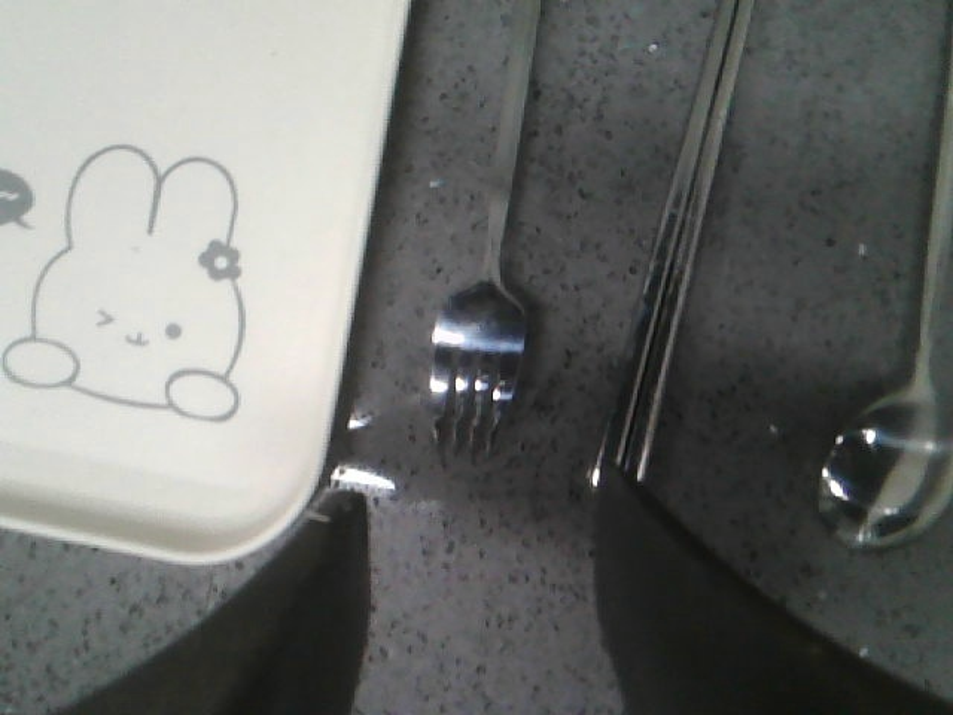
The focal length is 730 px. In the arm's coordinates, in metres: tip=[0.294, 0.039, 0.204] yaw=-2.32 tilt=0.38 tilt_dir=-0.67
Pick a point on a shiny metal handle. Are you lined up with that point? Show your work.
Shiny metal handle: pixel (514, 96)
Spot straight below the gripper: (497, 460)
Offset right in the image ≈ 0.007 m
Offset up in the image ≈ 0.102 m
Image right, in the arm's axes = (cos(yaw), sin(yaw)) = (cos(-2.32), sin(-2.32)) = (-0.681, -0.732)
Image up, in the arm's axes = (-sin(yaw), cos(yaw)) = (0.732, -0.681)
Move = offset right * image right + offset up * image up = 0.007 * (-0.681, -0.732) + 0.102 * (0.732, -0.681) = (0.070, -0.075) m
Target = tip + move = (0.294, 0.039) + (0.070, -0.075) = (0.364, -0.036) m
Length of the move = sqrt(0.070^2 + (-0.075)^2) = 0.103 m
Lined up (within 0.02 m)? 0.103 >= 0.02, so no
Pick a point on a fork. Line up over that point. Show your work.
Fork: pixel (478, 338)
Spot straight below the gripper: (497, 460)
Offset right in the image ≈ -0.004 m
Offset up in the image ≈ 0.034 m
Image right, in the arm's axes = (cos(yaw), sin(yaw)) = (cos(-2.32), sin(-2.32)) = (-0.681, -0.732)
Image up, in the arm's axes = (-sin(yaw), cos(yaw)) = (0.732, -0.681)
Move = offset right * image right + offset up * image up = -0.004 * (-0.681, -0.732) + 0.034 * (0.732, -0.681) = (0.028, -0.020) m
Target = tip + move = (0.294, 0.039) + (0.028, -0.020) = (0.322, 0.019) m
Length of the move = sqrt(0.028^2 + (-0.020)^2) = 0.034 m
Lined up before the move (within 0.02 m)? 0.034 >= 0.02, so no
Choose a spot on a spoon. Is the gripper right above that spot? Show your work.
Spoon: pixel (888, 469)
Spot straight below the gripper: (497, 460)
Offset right in the image ≈ 0.109 m
Offset up in the image ≈ -0.004 m
Image right, in the arm's axes = (cos(yaw), sin(yaw)) = (cos(-2.32), sin(-2.32)) = (-0.681, -0.732)
Image up, in the arm's axes = (-sin(yaw), cos(yaw)) = (0.732, -0.681)
Move = offset right * image right + offset up * image up = 0.109 * (-0.681, -0.732) + (-0.004) * (0.732, -0.681) = (-0.077, -0.077) m
Target = tip + move = (0.294, 0.039) + (-0.077, -0.077) = (0.217, -0.038) m
Length of the move = sqrt((-0.077)^2 + (-0.077)^2) = 0.109 m
Lined up (within 0.02 m)? 0.109 >= 0.02, so no
